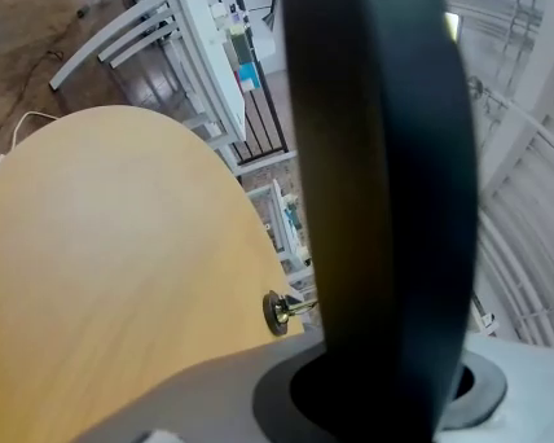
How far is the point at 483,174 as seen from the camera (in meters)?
1.155

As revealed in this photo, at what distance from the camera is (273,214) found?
1.803m

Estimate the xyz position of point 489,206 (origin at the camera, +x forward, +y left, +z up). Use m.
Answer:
(1.419, -2.419, 0.203)

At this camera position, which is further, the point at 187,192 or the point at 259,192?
the point at 259,192

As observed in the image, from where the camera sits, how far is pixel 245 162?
11.026 ft

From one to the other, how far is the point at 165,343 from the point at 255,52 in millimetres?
1979

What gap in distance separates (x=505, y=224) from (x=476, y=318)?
4.487 ft

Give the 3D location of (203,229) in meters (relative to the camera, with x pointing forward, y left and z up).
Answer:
(0.407, 0.149, -0.016)

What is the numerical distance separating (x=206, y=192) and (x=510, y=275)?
245.9 centimetres

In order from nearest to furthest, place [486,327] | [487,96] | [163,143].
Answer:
[163,143] → [486,327] → [487,96]

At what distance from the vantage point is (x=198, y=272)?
33.8cm

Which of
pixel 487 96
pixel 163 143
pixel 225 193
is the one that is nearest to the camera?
pixel 163 143

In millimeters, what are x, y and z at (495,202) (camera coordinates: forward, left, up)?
(1326, -2386, 243)

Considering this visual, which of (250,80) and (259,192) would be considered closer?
(250,80)

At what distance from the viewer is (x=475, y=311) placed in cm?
85.5

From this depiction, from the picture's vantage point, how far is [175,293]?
0.868 ft

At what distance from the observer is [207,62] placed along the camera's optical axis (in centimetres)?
73.9

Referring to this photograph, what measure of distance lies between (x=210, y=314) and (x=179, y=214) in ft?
0.571

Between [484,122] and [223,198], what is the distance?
2.503m

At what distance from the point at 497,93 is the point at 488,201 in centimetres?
132.6

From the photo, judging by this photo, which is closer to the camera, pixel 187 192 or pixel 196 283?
pixel 196 283

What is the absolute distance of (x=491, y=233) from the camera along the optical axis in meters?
1.168

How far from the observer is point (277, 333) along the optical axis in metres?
0.523
